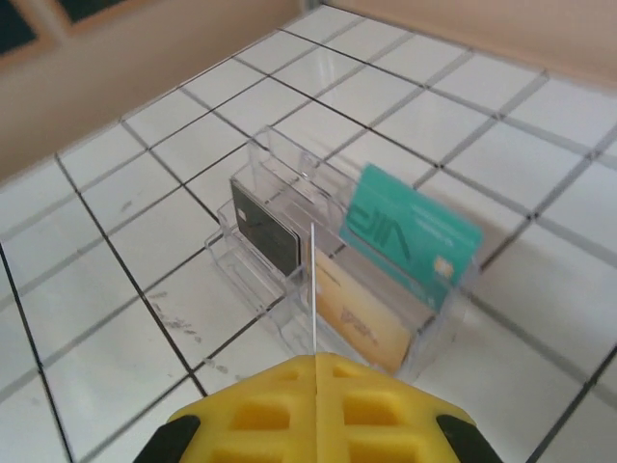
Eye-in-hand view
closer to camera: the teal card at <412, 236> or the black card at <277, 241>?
The teal card, by the look of it.
